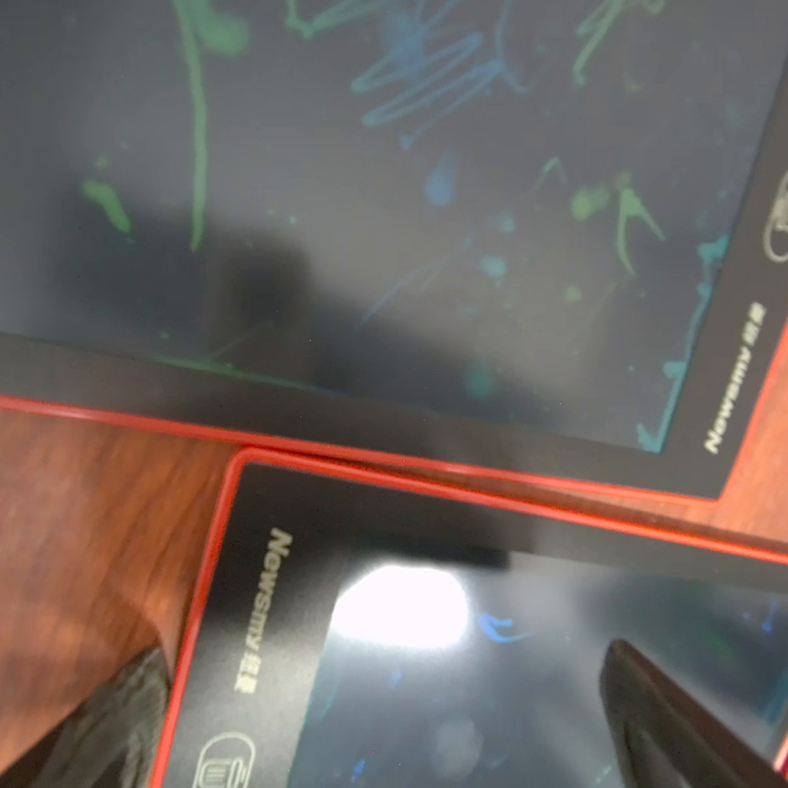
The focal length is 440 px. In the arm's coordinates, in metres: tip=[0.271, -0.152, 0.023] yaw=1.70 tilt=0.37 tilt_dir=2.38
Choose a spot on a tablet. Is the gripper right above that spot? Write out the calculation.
Tablet: at (444, 234)
Where the gripper would land: (379, 627)
Offset right in the image ~ 0.014 m
Offset up in the image ~ 0.081 m
Image right, in the arm's axes = (cos(yaw), sin(yaw)) = (cos(1.70), sin(1.70)) = (-0.129, 0.992)
Image up, in the arm's axes = (-sin(yaw), cos(yaw)) = (-0.992, -0.129)
Move = offset right * image right + offset up * image up = 0.014 * (-0.129, 0.992) + 0.081 * (-0.992, -0.129) = (-0.082, 0.003) m
Goal = tip + move = (0.271, -0.152) + (-0.082, 0.003) = (0.189, -0.149) m
Distance to move = sqrt((-0.082)**2 + 0.003**2) = 0.082 m
Lined up (within 0.02 m)? 0.082 >= 0.02, so no
